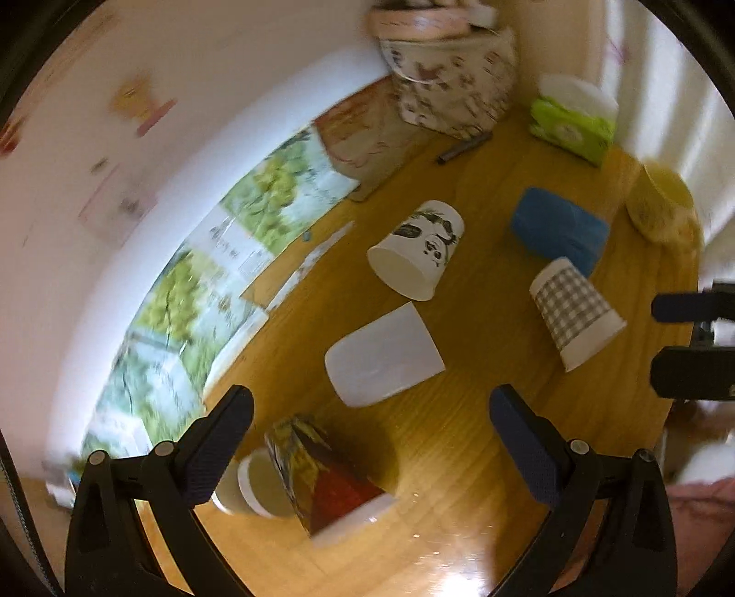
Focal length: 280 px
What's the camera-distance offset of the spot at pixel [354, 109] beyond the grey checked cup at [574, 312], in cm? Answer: 15 centimetres
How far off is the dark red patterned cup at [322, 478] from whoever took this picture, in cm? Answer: 18 centimetres
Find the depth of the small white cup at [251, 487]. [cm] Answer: 19 centimetres
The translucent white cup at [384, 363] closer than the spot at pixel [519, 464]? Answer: no
